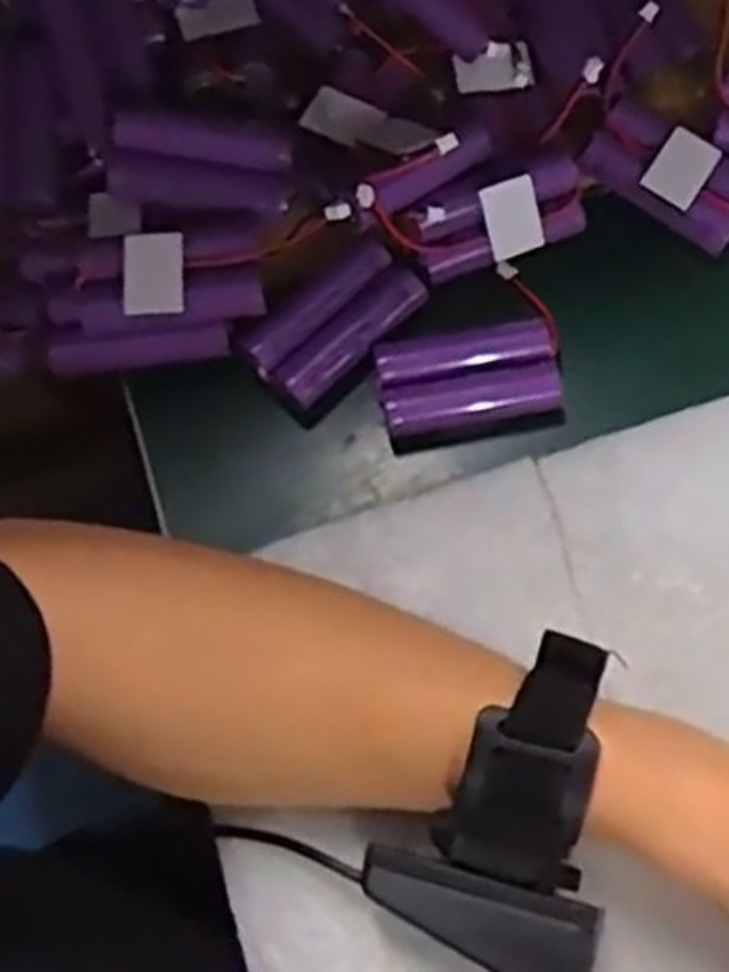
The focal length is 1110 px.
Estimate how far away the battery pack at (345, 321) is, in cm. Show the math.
Opposite edges: (274, 390), (400, 263)
Real size ≈ 6.7 cm
Size in the image = √((400 − 274)² + (390 − 263)²) = 179 px
Distance from the camera = focal length × real size / size in the image = 1110 × 6.7 / 179 = 41.5 cm
